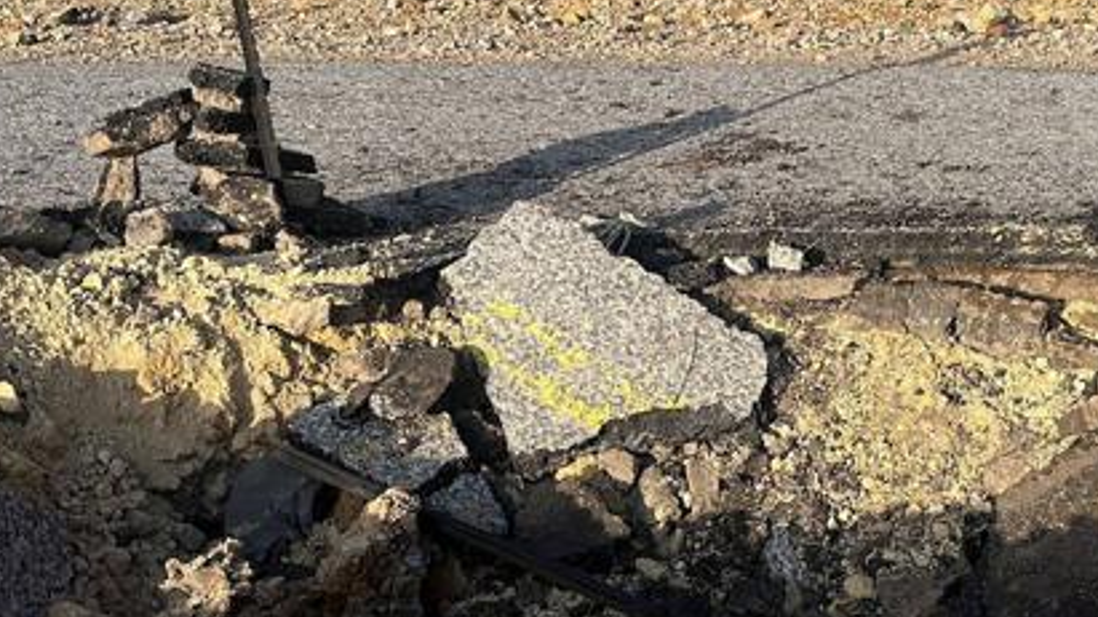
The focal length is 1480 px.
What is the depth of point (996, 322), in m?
5.645
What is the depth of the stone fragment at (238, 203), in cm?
657.8
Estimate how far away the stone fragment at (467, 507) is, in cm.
547.3
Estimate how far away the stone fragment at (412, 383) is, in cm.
566.8
